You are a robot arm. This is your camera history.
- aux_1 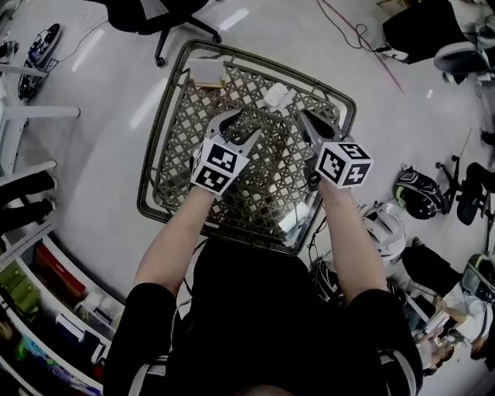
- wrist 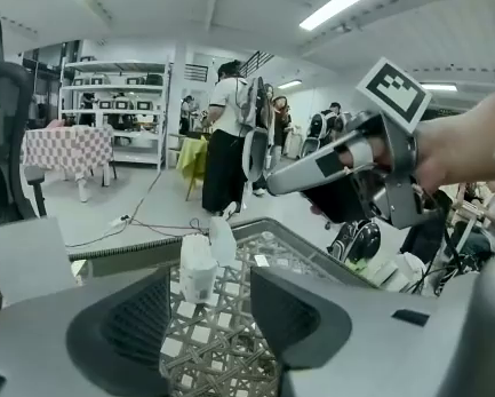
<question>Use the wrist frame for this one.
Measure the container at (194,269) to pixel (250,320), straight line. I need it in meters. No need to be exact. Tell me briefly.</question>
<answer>Looks like 0.12 m.</answer>
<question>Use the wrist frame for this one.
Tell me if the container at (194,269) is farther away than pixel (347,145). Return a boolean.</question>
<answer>True</answer>
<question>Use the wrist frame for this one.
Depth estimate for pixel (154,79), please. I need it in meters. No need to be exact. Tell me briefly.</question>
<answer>2.21 m or so.</answer>
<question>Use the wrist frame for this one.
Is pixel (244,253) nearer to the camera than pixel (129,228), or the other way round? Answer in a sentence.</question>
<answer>It's pixel (244,253).</answer>
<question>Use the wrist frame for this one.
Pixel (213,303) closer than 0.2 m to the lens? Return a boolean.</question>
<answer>False</answer>
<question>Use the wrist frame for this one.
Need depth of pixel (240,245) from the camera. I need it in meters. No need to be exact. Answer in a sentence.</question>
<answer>I'd say 0.37 m.</answer>
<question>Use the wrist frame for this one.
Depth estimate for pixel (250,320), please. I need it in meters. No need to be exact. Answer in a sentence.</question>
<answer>I'd say 0.23 m.</answer>
